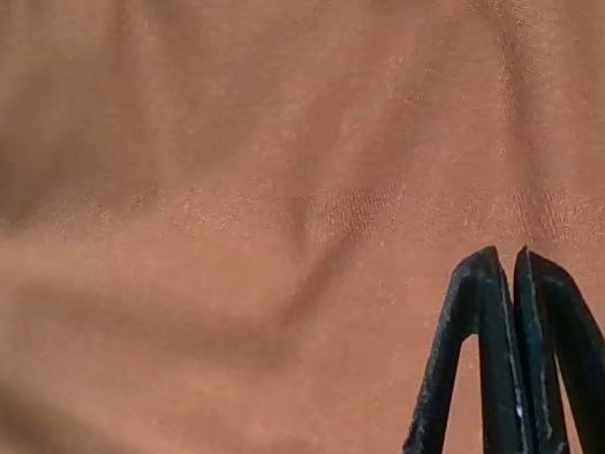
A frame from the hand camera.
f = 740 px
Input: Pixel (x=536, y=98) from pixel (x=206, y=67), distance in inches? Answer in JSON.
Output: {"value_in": 3.5}
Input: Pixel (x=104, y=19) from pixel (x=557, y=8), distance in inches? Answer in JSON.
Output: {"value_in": 5.0}
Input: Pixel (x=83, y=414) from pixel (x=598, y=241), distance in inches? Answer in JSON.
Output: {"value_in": 7.3}
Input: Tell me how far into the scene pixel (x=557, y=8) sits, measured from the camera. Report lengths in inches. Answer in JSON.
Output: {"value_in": 6.7}
